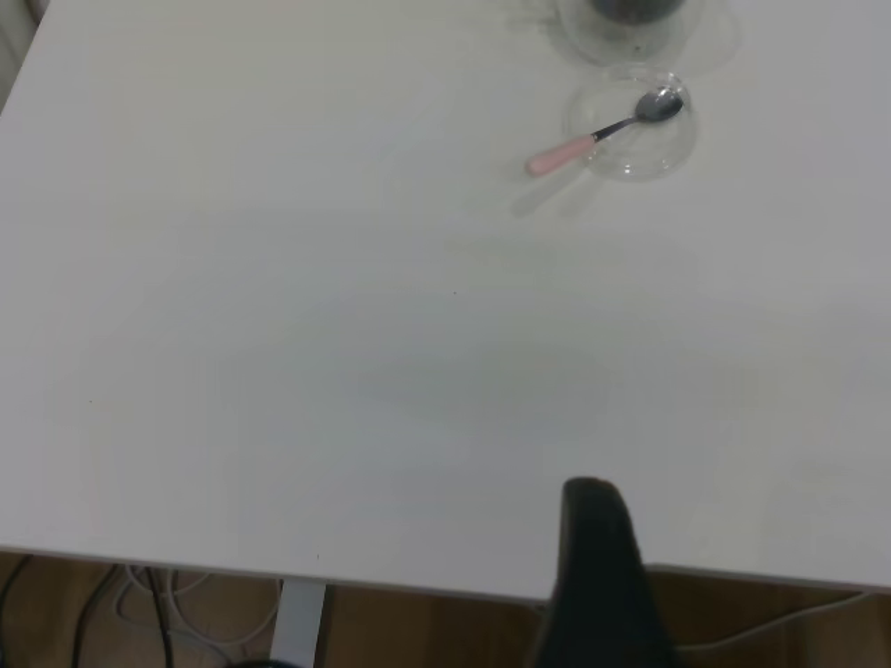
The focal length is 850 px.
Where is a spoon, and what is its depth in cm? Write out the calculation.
Pixel: (660, 105)
Opposite edges: (526, 165), (679, 96)
Span in the image = sqrt((679 - 526)**2 + (165 - 96)**2) = 168 px
Physical span ~ 11.7 cm
Distance from the camera = focal length * physical span / span in the image = 850 * 11.7 / 168 = 59.2 cm
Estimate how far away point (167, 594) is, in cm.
128.0
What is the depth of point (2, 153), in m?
0.574
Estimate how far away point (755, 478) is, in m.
0.475
